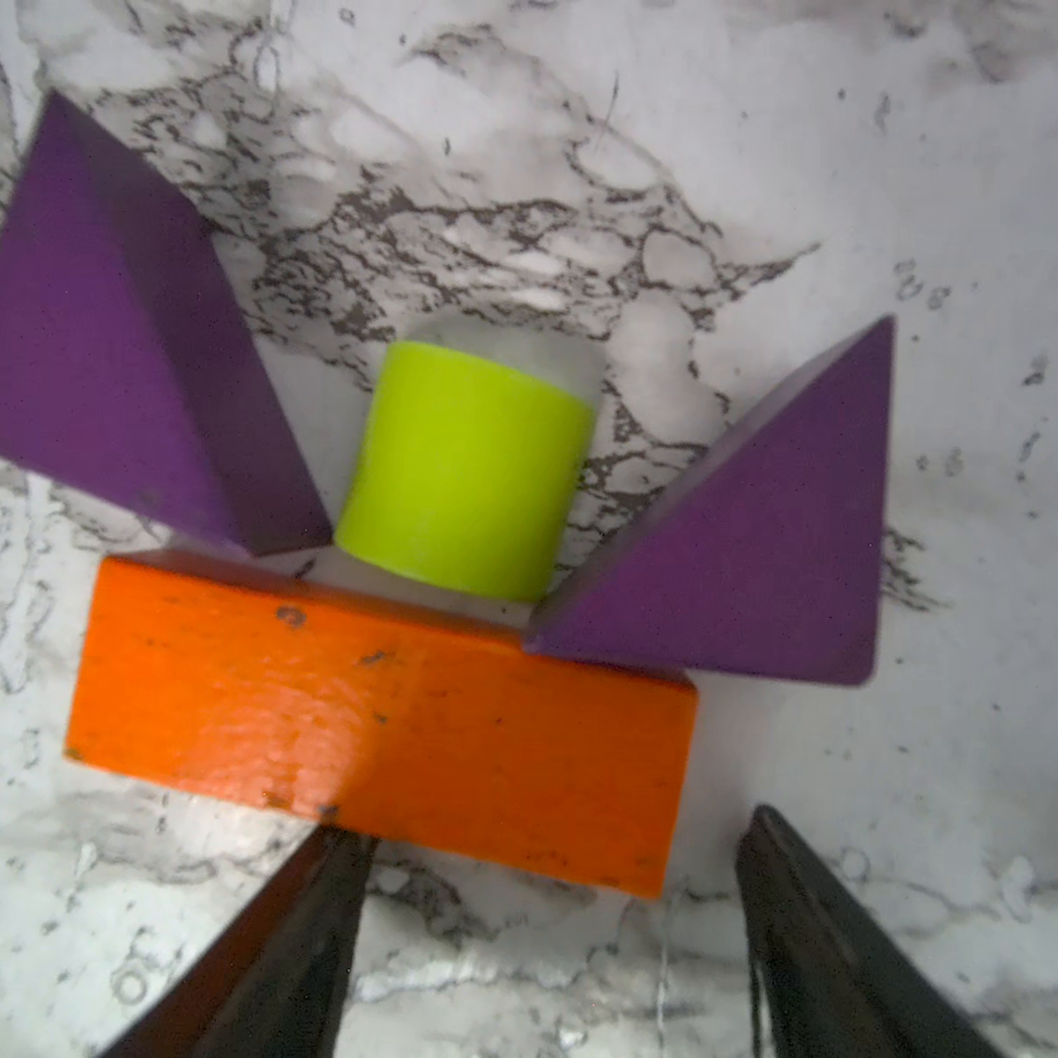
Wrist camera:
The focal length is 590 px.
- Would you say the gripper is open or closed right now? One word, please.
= Open
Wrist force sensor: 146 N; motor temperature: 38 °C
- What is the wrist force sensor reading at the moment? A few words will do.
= It reads 146 N.
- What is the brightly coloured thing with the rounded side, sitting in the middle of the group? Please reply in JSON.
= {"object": "lime-green cylinder block"}
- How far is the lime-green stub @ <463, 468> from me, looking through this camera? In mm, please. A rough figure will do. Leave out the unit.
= 82
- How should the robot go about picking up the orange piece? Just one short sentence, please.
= Grip it across its narrower width and lift gently so the neighbouring pieces aren't knocked.
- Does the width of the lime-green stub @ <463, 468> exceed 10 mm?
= Yes
